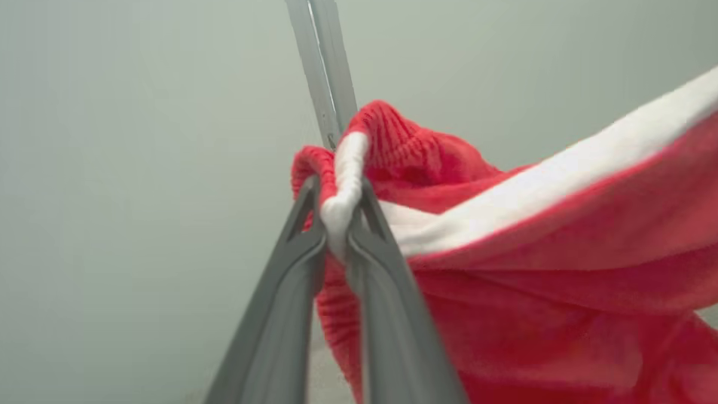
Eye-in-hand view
closer: the spot at (x=322, y=47) or the spot at (x=124, y=94)	spot at (x=124, y=94)
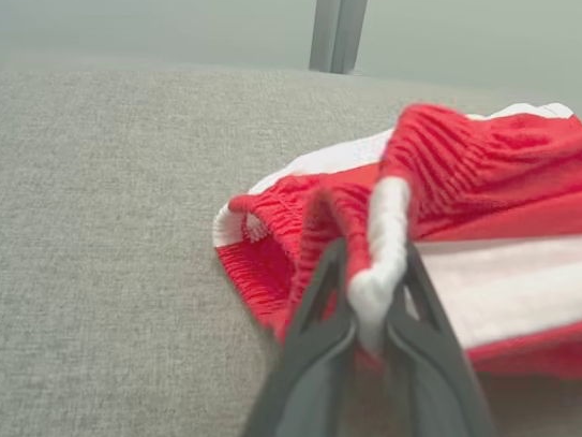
closer: the spot at (x=45, y=250) or the spot at (x=500, y=67)	spot at (x=45, y=250)
